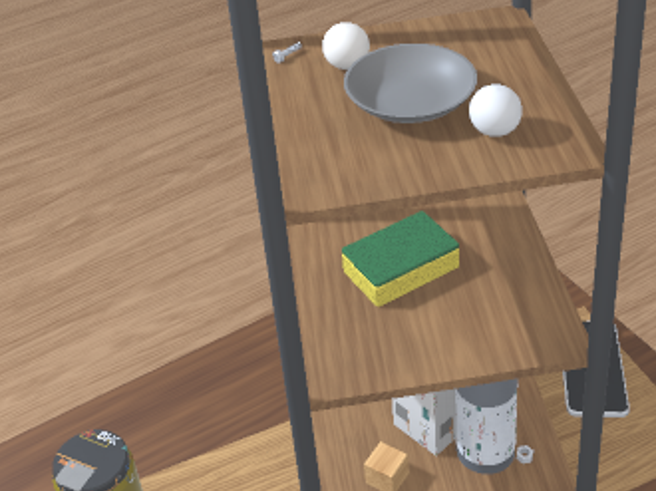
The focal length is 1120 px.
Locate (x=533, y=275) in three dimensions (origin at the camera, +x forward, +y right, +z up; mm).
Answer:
(1115, 203, -28)

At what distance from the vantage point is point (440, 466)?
4.025 ft

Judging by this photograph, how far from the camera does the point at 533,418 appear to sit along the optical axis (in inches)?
49.78

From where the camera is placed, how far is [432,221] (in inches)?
44.77

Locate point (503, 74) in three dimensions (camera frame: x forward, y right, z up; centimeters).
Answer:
(99.1, 15.8, 15.3)

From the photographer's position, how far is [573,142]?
0.910m

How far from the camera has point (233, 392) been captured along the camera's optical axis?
4.398ft

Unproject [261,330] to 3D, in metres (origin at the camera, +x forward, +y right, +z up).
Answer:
(1.412, -0.083, -0.106)

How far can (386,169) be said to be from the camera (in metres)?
0.902

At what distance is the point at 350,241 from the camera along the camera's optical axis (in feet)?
3.849

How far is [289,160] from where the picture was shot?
36.29 inches

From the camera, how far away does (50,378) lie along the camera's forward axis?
267.0cm
